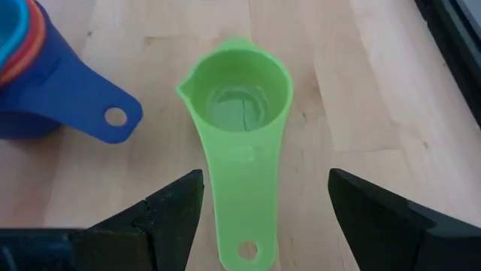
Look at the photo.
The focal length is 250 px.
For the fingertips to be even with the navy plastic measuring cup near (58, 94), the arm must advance 2.8 cm.
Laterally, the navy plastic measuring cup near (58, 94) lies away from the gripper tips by 10.4 cm to the left.
